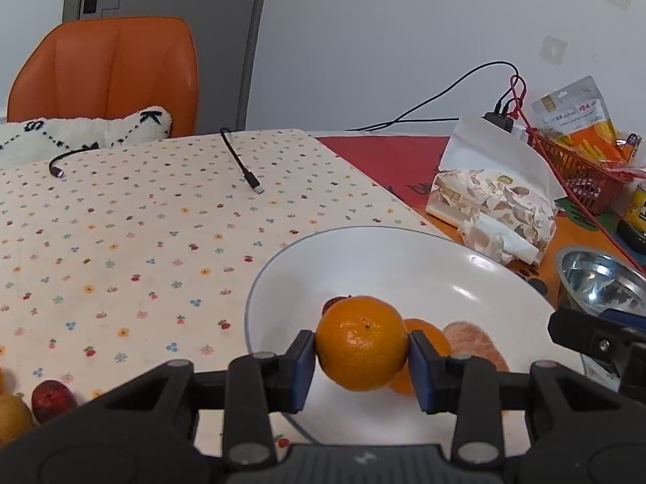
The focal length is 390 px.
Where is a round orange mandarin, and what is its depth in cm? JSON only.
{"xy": [361, 342], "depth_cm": 13.8}
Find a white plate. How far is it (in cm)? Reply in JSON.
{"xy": [385, 258], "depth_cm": 28.5}
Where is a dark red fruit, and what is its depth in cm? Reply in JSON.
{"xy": [53, 400], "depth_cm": 13.2}
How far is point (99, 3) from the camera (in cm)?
101.5
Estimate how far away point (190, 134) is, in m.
0.715
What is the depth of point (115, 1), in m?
1.054
